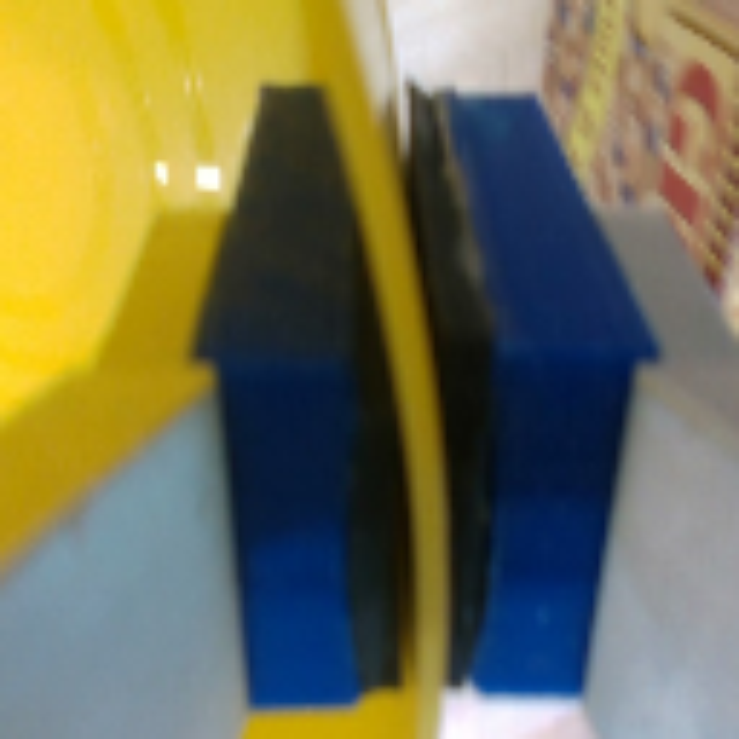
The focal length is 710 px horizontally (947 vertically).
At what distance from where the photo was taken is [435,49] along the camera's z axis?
282 millimetres
